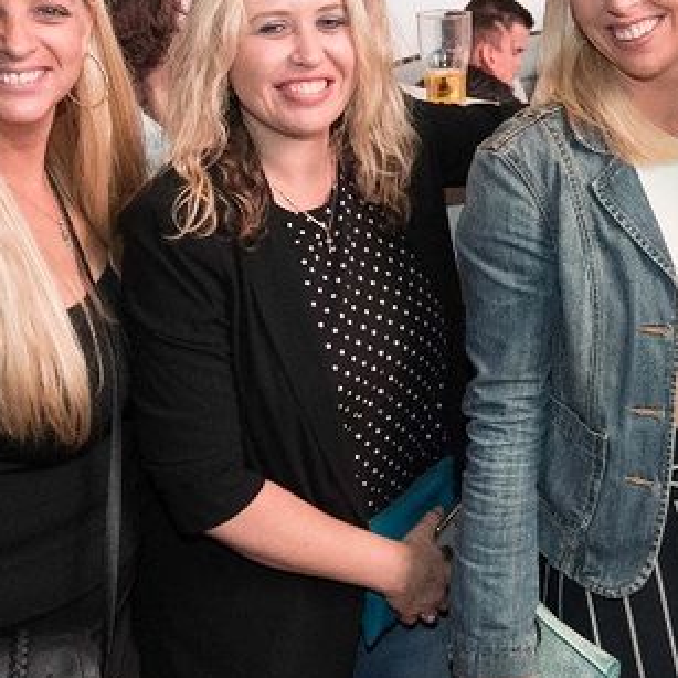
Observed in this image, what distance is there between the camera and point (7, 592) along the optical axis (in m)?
1.65

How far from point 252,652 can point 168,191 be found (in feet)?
1.79

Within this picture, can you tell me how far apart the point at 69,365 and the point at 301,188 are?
34cm

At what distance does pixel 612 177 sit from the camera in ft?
4.90

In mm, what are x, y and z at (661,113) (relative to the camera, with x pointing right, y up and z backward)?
(368, 257, -1584)

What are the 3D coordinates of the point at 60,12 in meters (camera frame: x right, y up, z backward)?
(-0.32, 0.38, -1.66)

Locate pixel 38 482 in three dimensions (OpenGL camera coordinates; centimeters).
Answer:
(-34, -16, -165)

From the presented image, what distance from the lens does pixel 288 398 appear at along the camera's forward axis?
5.28ft

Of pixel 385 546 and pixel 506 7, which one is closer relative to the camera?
pixel 385 546

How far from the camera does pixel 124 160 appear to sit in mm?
1845

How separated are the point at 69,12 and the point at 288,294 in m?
0.43

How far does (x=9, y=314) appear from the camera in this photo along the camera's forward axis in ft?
5.05

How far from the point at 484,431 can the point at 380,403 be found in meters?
0.21

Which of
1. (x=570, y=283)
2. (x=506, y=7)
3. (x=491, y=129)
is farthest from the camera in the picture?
(x=506, y=7)

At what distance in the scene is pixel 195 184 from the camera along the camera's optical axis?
1579 mm

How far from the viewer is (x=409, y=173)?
177 centimetres

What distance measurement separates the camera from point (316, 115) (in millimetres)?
1631

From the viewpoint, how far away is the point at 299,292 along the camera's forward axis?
5.28 feet

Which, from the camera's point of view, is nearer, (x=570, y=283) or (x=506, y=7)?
(x=570, y=283)

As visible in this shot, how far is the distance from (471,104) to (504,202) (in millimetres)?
571

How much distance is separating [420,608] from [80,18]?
812mm

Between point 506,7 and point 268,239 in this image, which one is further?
point 506,7

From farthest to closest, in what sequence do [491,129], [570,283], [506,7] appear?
[506,7], [491,129], [570,283]
